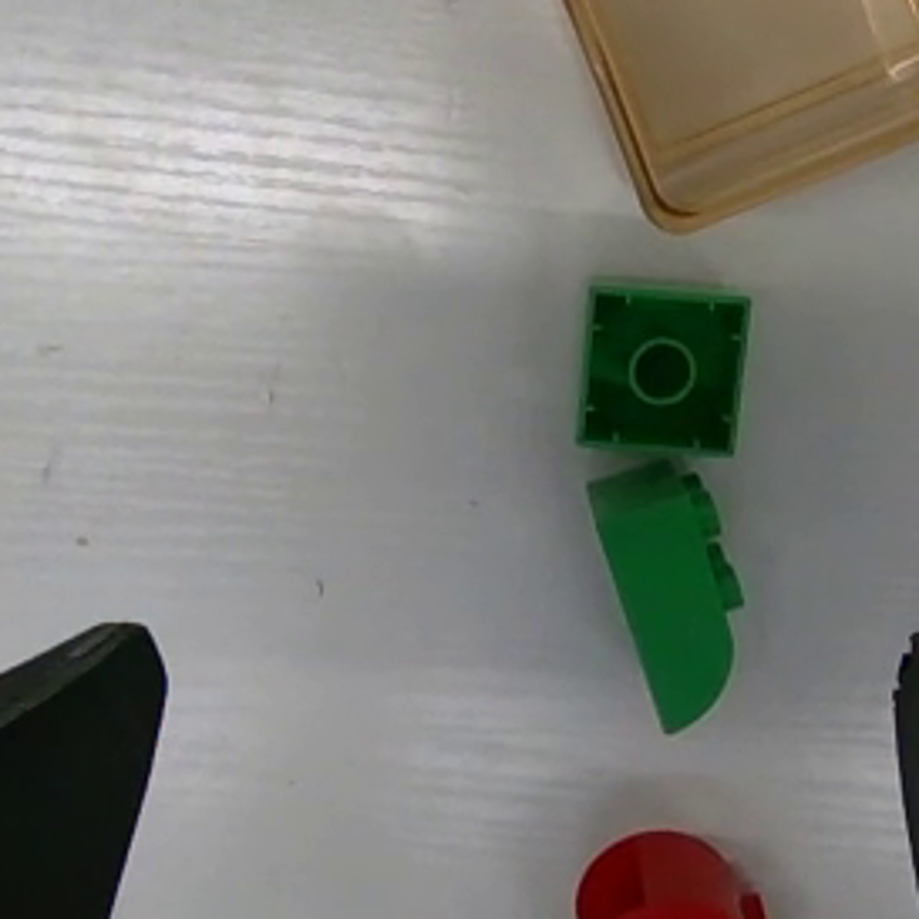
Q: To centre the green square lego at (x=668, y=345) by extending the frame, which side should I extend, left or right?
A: right
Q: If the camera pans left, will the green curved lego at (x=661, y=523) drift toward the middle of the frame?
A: no
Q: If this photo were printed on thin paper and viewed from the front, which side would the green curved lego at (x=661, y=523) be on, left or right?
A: right
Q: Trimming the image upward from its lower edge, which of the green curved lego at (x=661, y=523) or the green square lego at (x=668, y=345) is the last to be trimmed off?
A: the green square lego
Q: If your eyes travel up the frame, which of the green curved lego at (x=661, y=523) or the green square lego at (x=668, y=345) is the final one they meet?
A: the green square lego
